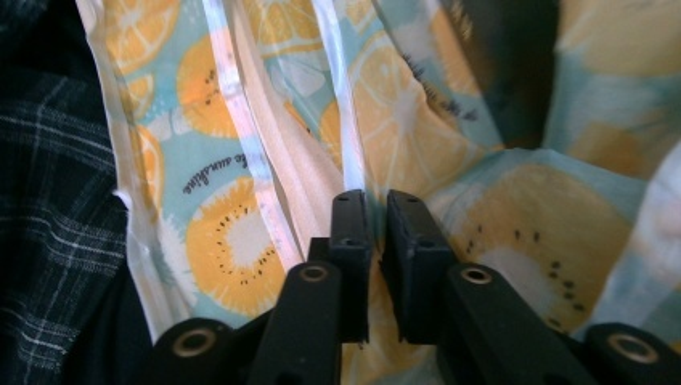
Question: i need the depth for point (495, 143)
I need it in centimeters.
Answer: 10.6 centimeters.

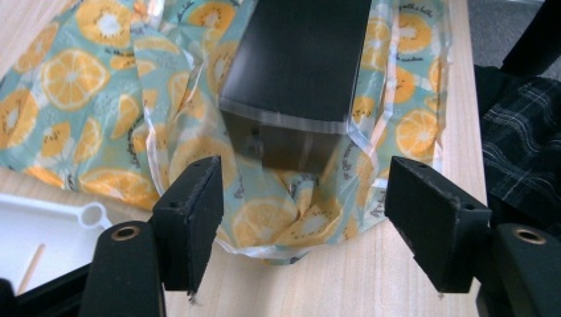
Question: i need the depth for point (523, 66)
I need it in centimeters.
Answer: 42.4 centimeters.

